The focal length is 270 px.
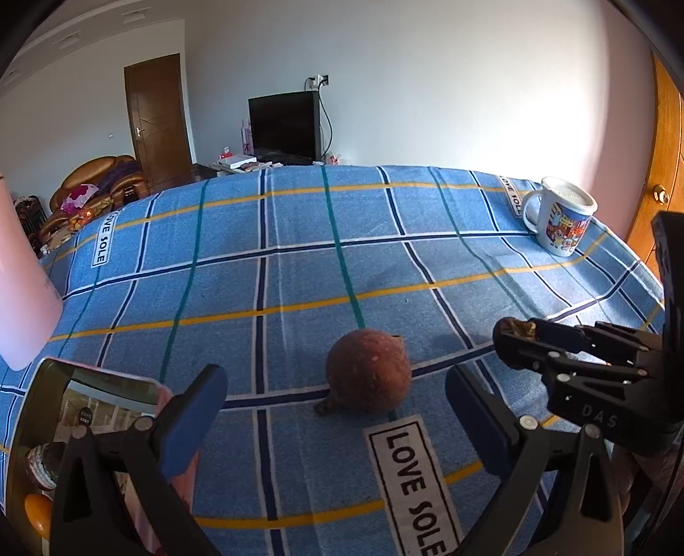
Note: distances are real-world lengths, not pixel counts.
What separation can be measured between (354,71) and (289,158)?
71.4 cm

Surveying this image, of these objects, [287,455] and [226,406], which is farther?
[226,406]

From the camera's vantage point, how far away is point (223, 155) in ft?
6.53

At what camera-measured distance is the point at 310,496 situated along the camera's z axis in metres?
0.10

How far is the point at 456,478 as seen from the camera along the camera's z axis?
0.355 feet

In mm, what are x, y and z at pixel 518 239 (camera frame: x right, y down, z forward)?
(258, -59, 324)

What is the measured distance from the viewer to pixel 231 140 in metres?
2.43

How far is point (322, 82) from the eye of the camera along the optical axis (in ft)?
4.27

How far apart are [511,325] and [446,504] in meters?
0.12

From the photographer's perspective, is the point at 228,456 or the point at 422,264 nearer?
the point at 228,456

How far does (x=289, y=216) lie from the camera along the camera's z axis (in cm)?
28.8

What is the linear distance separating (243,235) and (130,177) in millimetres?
3133

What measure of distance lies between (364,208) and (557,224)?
0.922 feet

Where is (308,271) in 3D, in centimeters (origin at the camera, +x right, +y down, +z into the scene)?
(-3.2, -0.6, 25.0)

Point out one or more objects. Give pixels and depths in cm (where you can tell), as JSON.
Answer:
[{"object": "reddish-brown apple", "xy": [369, 372], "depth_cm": 12.3}, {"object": "dark fruit", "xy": [510, 331], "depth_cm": 15.4}, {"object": "blue checked tablecloth", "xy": [299, 263], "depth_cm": 25.8}, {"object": "pink tin", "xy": [39, 411]}]

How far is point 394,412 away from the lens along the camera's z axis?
14.6 centimetres

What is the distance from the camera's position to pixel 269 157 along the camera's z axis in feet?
5.77
